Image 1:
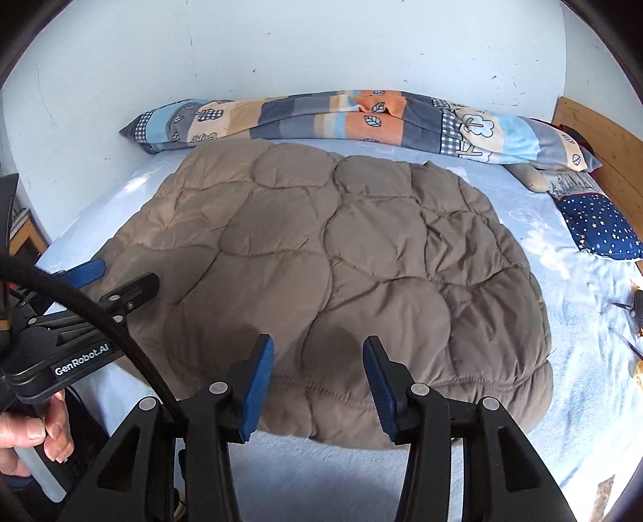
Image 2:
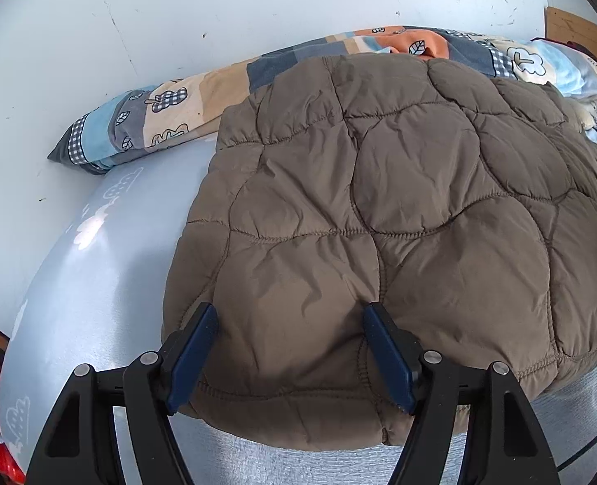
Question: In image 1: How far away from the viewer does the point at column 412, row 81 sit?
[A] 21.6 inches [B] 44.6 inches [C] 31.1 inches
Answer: C

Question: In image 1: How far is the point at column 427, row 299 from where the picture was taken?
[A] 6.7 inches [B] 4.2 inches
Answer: A

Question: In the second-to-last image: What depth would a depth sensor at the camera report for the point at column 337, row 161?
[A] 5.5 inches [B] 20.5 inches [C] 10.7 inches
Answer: C

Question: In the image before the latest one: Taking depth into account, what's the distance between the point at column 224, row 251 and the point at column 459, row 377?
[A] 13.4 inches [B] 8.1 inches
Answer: B

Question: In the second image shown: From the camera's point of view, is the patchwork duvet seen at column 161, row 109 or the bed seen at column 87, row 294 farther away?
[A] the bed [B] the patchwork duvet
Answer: B

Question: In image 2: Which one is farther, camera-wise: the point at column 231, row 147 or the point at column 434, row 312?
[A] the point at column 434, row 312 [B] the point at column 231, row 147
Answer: B

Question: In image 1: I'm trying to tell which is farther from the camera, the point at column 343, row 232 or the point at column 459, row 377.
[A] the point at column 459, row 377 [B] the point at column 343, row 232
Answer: B

